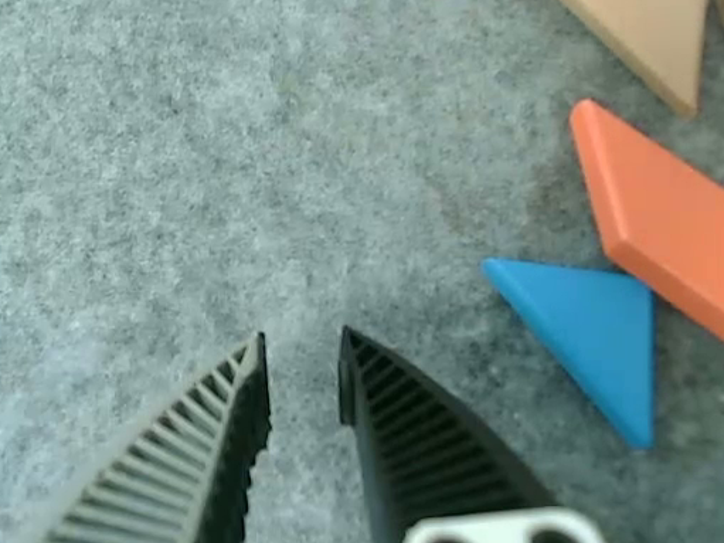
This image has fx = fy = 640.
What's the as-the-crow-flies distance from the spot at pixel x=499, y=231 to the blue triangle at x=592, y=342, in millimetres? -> It's about 27 mm.
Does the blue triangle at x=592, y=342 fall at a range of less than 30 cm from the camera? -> Yes.
